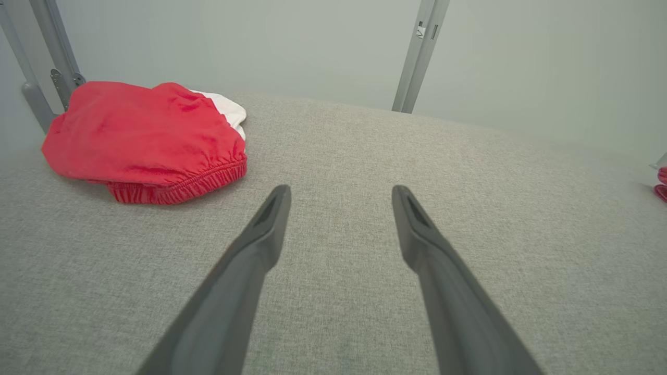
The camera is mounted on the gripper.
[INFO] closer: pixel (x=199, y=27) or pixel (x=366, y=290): Pixel (x=366, y=290).
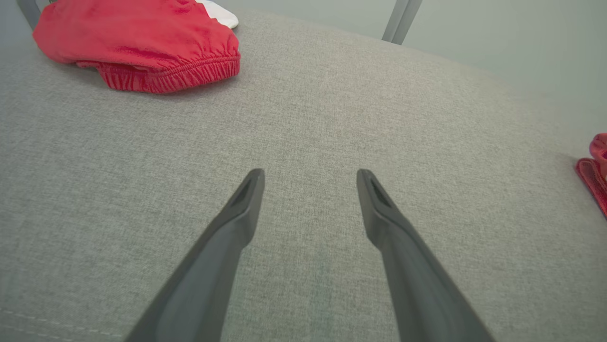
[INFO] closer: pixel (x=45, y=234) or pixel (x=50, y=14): Pixel (x=45, y=234).
